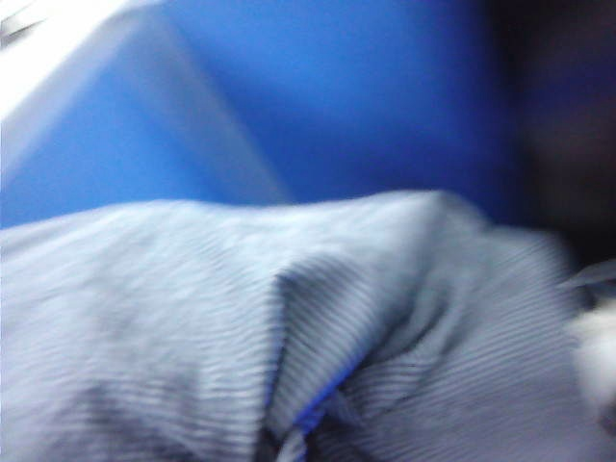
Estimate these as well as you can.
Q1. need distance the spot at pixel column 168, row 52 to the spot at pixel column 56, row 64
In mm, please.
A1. 104 millimeters

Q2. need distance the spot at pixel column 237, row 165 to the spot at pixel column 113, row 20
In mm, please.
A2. 168 millimeters

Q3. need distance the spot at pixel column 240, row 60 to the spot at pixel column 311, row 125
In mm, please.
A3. 91 millimeters

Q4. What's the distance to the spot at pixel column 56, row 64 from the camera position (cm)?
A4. 30.8 centimeters

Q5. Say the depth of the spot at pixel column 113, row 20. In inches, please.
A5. 14.4 inches

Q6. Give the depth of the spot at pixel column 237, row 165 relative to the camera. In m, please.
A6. 0.465 meters

